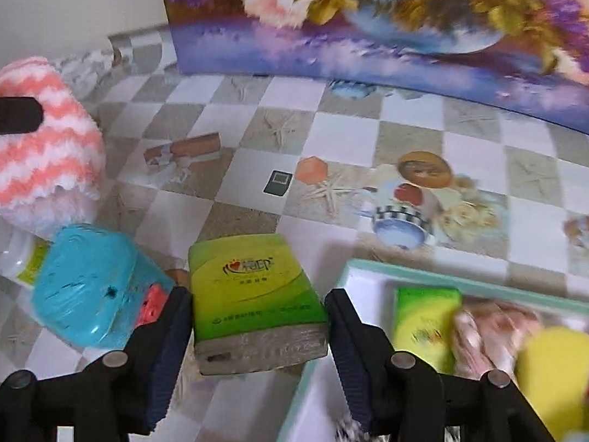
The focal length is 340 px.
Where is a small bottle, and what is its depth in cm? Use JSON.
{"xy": [15, 258], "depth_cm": 25.1}
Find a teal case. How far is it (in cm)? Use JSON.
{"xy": [84, 286], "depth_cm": 19.3}
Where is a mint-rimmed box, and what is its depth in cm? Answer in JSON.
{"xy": [494, 288], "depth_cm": 18.1}
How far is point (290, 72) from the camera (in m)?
0.373
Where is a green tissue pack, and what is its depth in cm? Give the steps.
Pixel: (255, 303)
Opposite edges: (193, 309), (319, 298)
Span in pixels = sqrt((319 - 193)^2 + (309 - 298)^2) = 126 px
Real span ≈ 4.5 cm
Depth = focal length * real span / span in pixels = 340 * 4.5 / 126 = 12.1 cm
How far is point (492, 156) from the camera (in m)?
0.261
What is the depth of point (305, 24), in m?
0.325
